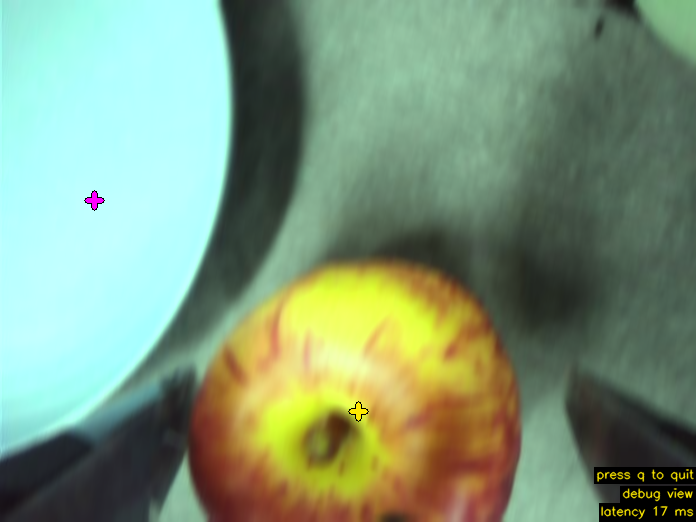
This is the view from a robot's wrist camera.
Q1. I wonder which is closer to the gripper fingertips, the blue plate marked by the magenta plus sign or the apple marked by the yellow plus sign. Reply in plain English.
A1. The closer one is the apple.

